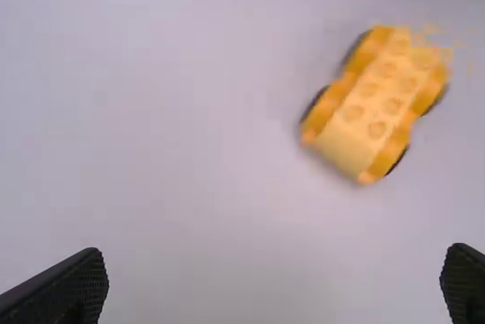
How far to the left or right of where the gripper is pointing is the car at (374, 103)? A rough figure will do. Right 54 mm.
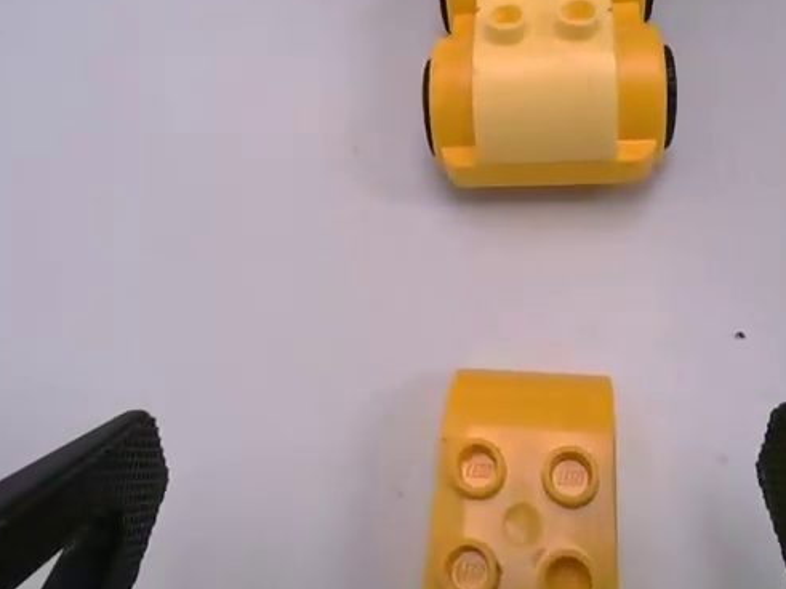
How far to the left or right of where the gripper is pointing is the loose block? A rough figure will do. Right 10 mm.
